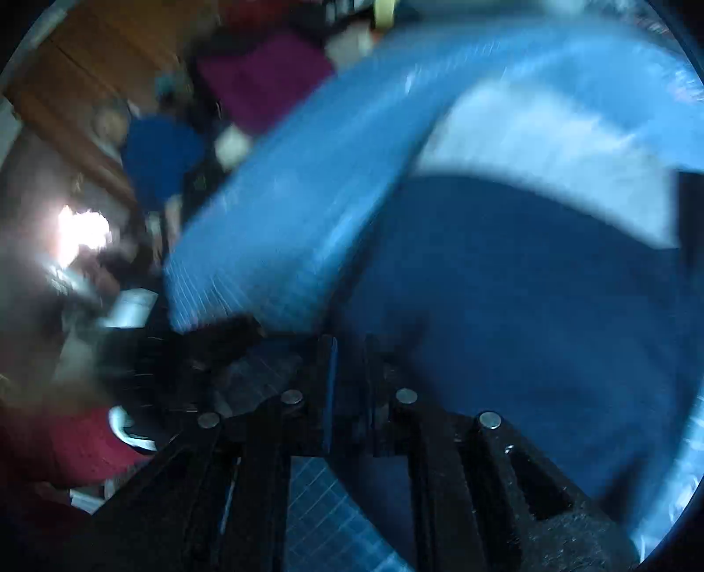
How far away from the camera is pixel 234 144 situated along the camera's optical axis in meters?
0.967

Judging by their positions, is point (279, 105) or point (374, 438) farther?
point (279, 105)

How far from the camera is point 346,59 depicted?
927 mm

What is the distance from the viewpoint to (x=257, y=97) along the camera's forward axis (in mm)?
860

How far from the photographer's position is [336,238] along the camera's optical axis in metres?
0.234

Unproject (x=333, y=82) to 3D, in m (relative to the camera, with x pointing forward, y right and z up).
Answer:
(0.659, -0.044, 0.621)

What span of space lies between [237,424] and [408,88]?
465mm

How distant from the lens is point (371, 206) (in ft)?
0.755

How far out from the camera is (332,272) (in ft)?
0.723

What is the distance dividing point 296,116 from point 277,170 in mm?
315

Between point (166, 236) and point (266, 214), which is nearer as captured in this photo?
point (266, 214)

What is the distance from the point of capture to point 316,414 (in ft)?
0.244

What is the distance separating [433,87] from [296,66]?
95.7 cm

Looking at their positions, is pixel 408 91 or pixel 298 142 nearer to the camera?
pixel 408 91

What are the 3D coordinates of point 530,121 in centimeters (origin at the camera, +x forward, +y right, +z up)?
(13.7, 13.5, 12.1)

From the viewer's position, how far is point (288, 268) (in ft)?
0.858

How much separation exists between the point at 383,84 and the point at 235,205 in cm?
36.9
